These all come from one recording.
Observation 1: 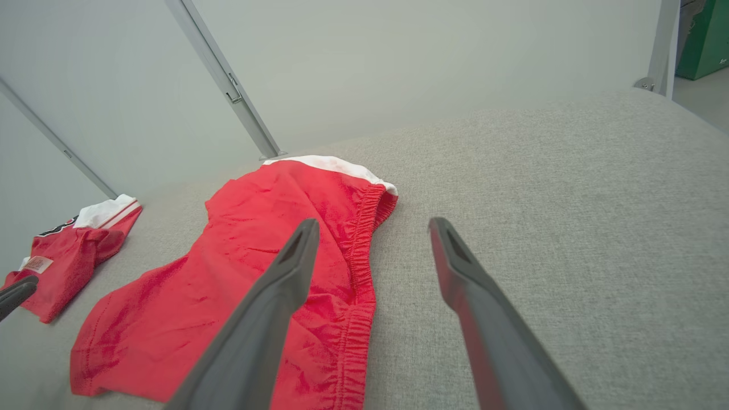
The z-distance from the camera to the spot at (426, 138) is 35 centimetres.
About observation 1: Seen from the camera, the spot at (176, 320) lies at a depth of 24 centimetres.
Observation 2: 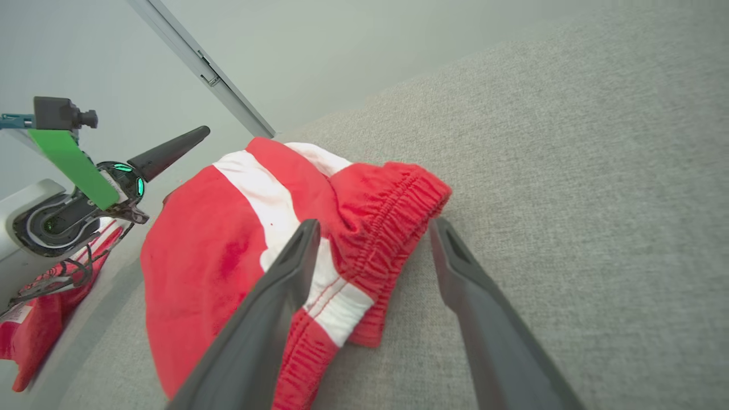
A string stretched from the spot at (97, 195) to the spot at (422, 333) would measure 28 centimetres.
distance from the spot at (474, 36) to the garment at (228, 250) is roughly 51 centimetres
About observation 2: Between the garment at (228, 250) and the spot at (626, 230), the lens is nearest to the spot at (626, 230).
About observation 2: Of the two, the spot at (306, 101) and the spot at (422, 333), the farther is the spot at (306, 101).
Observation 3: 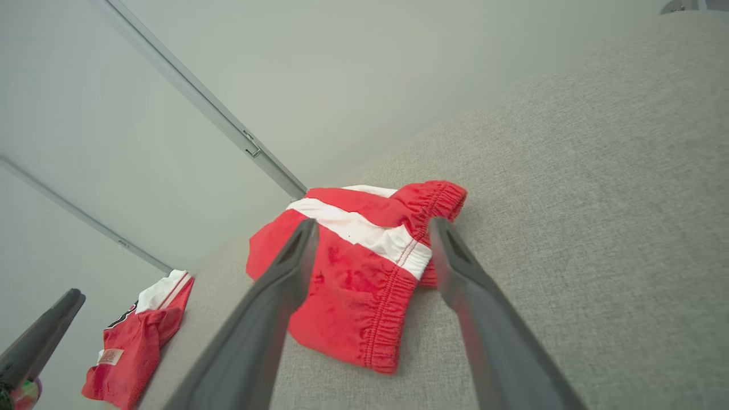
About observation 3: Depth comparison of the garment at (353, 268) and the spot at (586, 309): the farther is the garment at (353, 268).
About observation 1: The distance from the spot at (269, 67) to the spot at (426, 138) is 53 centimetres.
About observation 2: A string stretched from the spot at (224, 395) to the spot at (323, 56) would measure 61 centimetres.
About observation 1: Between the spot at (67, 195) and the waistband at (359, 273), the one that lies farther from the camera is the spot at (67, 195).
